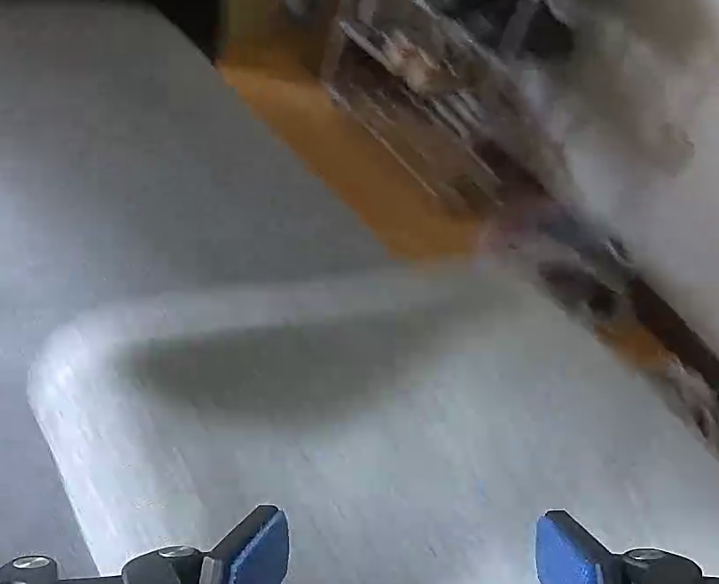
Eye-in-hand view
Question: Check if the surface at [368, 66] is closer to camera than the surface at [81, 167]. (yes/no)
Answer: No.

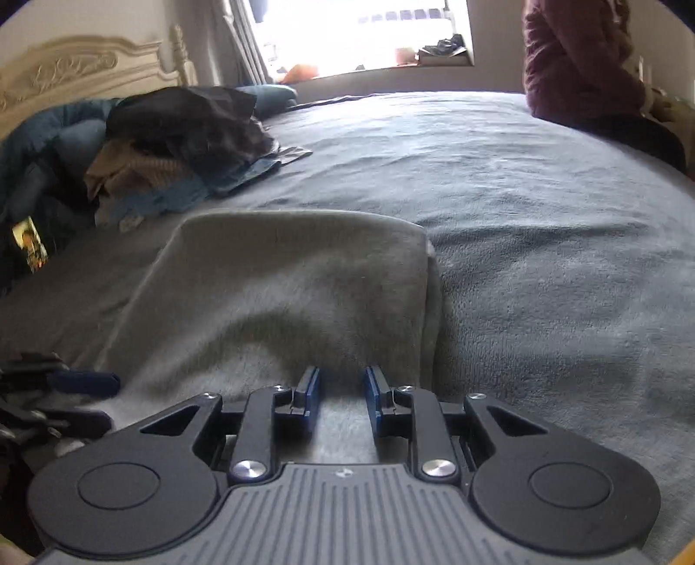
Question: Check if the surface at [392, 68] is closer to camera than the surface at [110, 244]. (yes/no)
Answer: No.

